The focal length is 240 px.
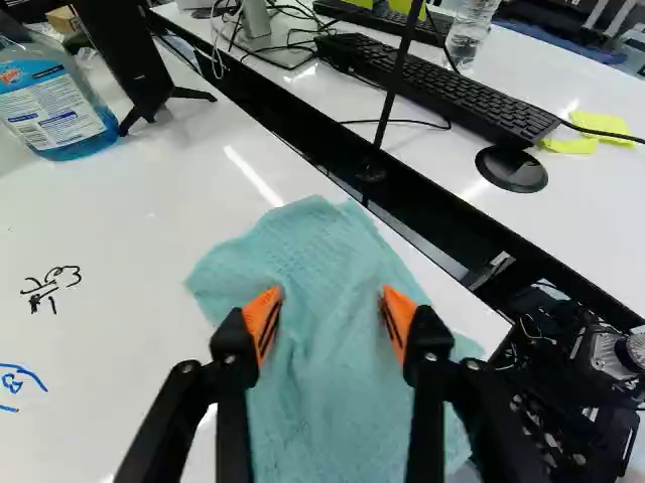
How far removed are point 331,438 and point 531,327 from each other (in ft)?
3.000

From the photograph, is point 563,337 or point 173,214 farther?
point 563,337

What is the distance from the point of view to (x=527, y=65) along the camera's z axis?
474 mm

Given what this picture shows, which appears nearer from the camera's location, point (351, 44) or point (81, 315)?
point (81, 315)

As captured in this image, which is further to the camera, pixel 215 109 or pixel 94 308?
pixel 215 109

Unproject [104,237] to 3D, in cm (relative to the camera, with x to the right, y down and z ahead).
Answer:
(-24.8, -1.3, 26.0)

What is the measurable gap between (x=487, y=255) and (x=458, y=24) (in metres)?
0.417

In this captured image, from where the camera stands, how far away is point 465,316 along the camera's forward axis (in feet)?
0.706

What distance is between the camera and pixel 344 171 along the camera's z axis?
345 mm

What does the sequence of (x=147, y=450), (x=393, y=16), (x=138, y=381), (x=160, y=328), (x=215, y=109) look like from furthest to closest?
(x=393, y=16), (x=215, y=109), (x=160, y=328), (x=138, y=381), (x=147, y=450)

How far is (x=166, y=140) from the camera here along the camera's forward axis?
13.79 inches

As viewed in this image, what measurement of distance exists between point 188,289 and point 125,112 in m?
0.368

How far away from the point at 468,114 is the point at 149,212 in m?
0.432

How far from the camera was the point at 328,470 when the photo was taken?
0.467 ft

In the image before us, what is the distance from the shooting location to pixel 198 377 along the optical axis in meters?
0.111

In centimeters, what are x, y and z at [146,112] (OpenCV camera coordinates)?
(-22.9, -17.1, 29.4)

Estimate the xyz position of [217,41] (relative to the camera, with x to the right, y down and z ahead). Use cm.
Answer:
(-25.0, -45.7, 51.9)

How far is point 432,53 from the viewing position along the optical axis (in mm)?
489

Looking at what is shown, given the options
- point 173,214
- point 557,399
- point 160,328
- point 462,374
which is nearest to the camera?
point 462,374

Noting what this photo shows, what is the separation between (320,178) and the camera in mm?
310

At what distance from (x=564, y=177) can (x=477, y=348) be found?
10.92 inches

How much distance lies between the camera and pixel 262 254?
0.708 feet

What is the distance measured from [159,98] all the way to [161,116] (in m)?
0.093
